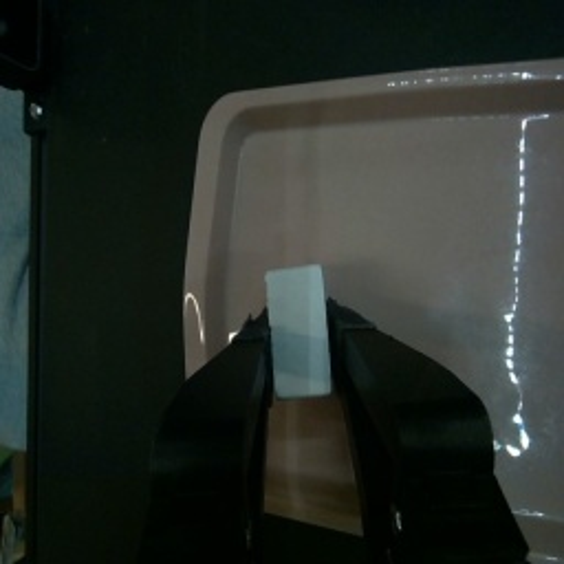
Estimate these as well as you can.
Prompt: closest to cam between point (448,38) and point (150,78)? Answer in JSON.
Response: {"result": "point (448,38)"}

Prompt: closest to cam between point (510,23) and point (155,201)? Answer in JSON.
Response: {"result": "point (510,23)"}

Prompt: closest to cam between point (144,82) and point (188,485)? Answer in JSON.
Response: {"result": "point (188,485)"}

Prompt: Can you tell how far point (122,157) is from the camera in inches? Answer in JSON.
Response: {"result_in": 7.9}

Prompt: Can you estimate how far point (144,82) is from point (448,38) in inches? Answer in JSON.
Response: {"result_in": 6.4}

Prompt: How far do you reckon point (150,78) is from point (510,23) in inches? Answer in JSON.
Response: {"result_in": 7.3}

